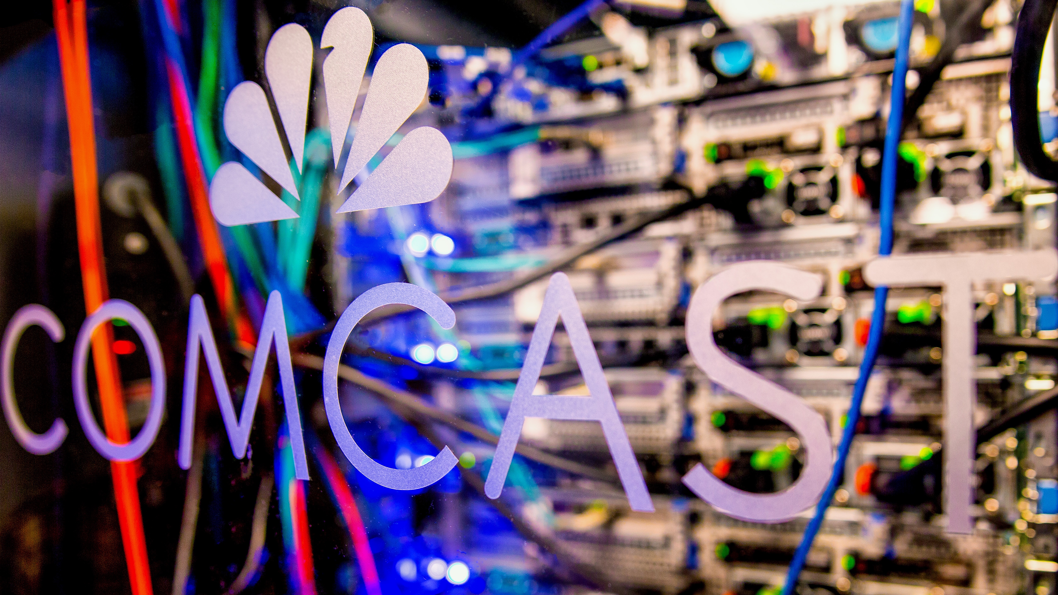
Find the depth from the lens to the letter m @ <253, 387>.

17.1 inches

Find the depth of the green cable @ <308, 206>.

17.0 inches

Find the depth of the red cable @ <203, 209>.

18.8 inches

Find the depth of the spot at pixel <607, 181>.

19.2 inches

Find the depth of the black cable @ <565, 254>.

17.0 inches

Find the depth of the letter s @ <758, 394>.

13.8 inches

